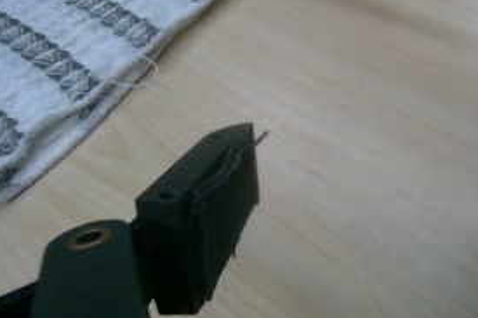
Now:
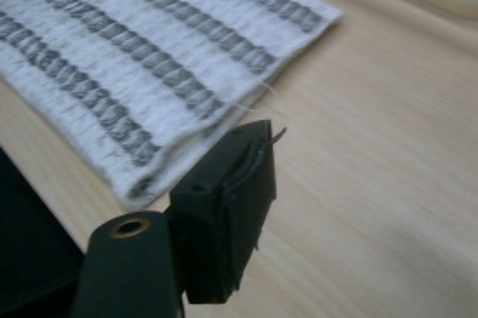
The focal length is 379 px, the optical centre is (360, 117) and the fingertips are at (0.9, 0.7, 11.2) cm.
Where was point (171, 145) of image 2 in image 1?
[38, 130]
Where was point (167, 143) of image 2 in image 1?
[32, 128]
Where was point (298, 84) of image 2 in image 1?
[187, 55]
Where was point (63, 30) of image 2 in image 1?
out of view
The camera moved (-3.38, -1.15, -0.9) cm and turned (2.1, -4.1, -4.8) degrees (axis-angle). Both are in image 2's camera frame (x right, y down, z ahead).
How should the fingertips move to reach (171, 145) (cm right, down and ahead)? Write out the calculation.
Same point in image 1: (38, 130)
Lens distortion: small
With the camera's turn undone = (38, 130) rotated by (-2.1, 4.1, 4.8) degrees = (81, 118)
Parallax in x = 81 − 171 = -90 px
Pixels from centre = 81 − 360 = -279 px
Depth = (focal length × move right − pixels from centre × move ahead) / parallax = (379 × (-3.38) − (-279) × (-0.9)) / (-90) = (-1281.02 − 251.1) / (-90) = -1532.12 / (-90) = 17.0 cm
Right of the camera = (x − centre x) × depth / focal length = (171 − 360) × 17.0 / 379 = -8.5 cm
Down from the camera = (y − centre y) × depth / focal length = (145 − 117) × 17.0 / 379 = 1.3 cm
From the fingertips = (right, down, depth) − fingertips = (-8.5, 1.3, 17.0) − (0.9, 0.7, 11.2) = (-9.4, 0.6, 5.8) cm
Between the fingers? no
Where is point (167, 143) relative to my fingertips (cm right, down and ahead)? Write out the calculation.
Same point in image 1: (32, 128)
Lens distortion: small
With the camera's turn undone = (32, 128) rotated by (-2.1, 4.1, 4.8) degrees = (76, 116)
Parallax in x = 76 − 167 = -91 px
Pixels from centre = 76 − 360 = -284 px
Depth = (focal length × move right − pixels from centre × move ahead) / parallax = (379 × (-3.38) − (-284) × (-0.9)) / (-91) = (-1281.02 − 255.6) / (-91) = -1536.62 / (-91) = 16.9 cm
Right of the camera = (x − centre x) × depth / focal length = (167 − 360) × 16.9 / 379 = -8.6 cm
Down from the camera = (y − centre y) × depth / focal length = (143 − 117) × 16.9 / 379 = 1.2 cm
From the fingertips = (right, down, depth) − fingertips = (-8.6, 1.2, 16.9) − (0.9, 0.7, 11.2) = (-9.5, 0.5, 5.7) cm
Between the fingers? no
